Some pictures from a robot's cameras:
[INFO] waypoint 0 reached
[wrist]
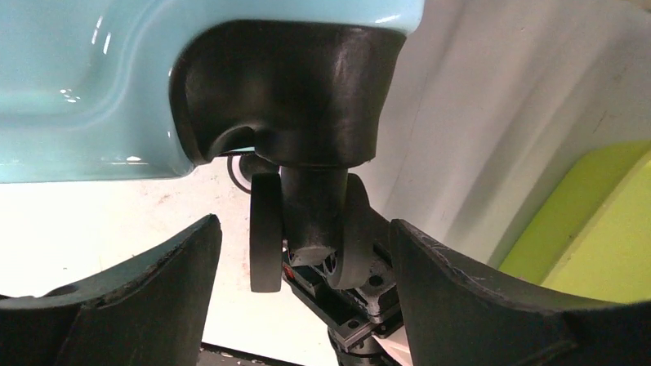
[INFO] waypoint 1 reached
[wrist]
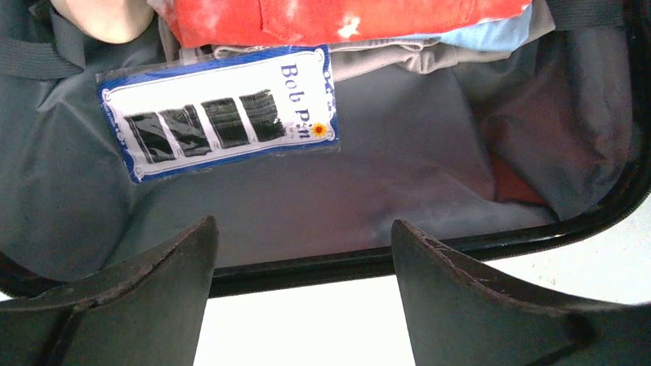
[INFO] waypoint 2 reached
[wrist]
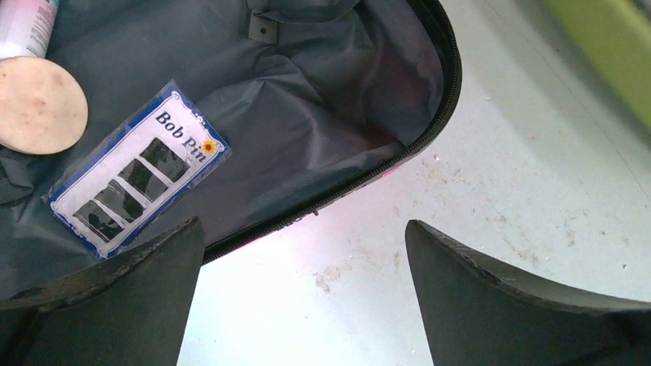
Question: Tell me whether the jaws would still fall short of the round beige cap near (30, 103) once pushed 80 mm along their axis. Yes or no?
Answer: Yes

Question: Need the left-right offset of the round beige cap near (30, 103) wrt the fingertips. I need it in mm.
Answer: Left: 249 mm

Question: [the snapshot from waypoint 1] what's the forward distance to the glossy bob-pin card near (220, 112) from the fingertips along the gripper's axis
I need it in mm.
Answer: Approx. 127 mm

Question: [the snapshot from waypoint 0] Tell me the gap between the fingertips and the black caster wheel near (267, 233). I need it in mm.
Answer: Approx. 17 mm

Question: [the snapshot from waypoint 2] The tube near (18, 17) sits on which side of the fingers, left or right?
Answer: Left

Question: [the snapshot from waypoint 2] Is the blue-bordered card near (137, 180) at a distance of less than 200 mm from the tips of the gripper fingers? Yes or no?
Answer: No

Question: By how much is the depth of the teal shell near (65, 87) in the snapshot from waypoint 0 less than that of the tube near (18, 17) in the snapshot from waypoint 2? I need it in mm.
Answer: 249 mm

